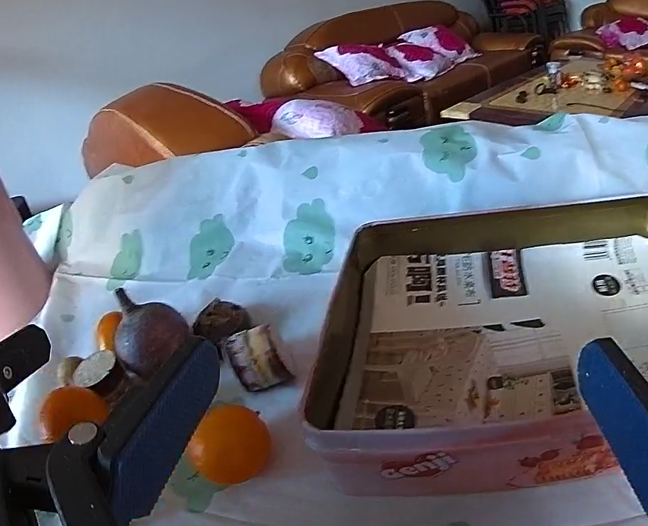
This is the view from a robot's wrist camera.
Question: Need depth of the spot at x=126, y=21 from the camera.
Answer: 198.6 centimeters.

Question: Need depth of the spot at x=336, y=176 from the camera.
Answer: 33.9 centimeters.

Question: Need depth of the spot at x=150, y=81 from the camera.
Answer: 221.1 centimeters.

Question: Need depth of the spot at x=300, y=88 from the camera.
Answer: 239.0 centimeters.

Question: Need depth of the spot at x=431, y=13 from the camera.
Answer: 299.5 centimeters.

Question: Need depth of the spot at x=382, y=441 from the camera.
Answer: 14.2 centimeters.

